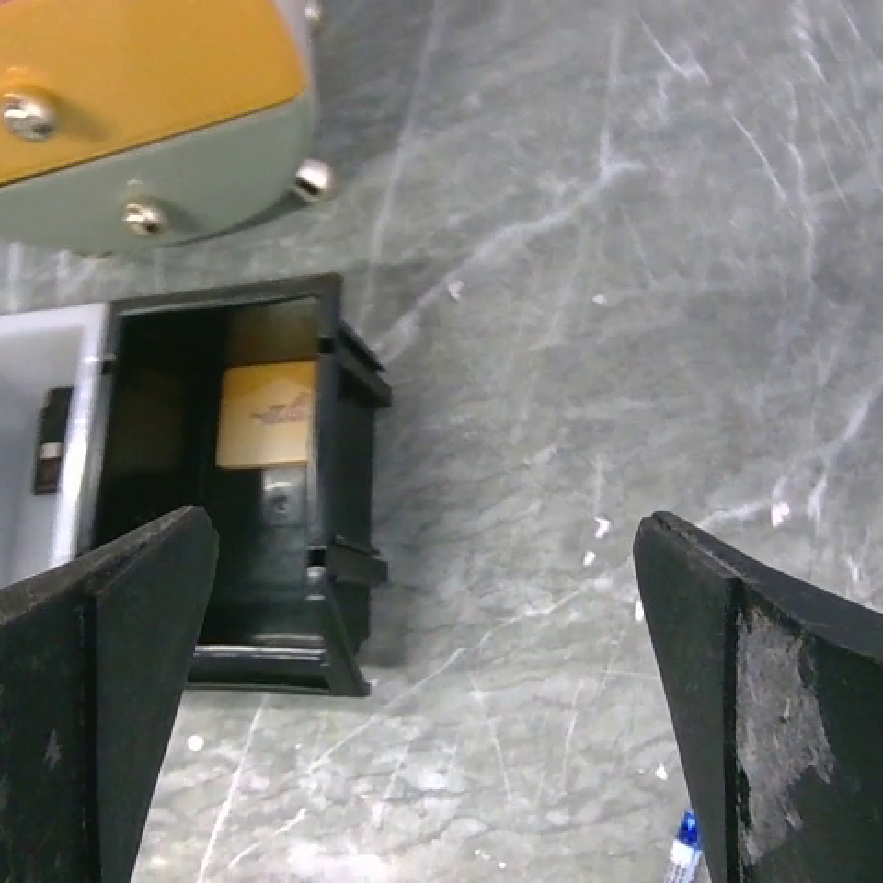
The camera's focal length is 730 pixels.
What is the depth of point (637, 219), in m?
0.373
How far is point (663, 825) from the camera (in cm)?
29.9
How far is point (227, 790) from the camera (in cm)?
34.8
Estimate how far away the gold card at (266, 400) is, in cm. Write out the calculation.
Real span ≈ 5.6 cm
Endpoints: (266, 365), (266, 466)
Apparent span = 466 - 365 = 101 px
Distance from the camera = focal length · real span / apparent span = 730 · 5.6 / 101 = 40.5 cm
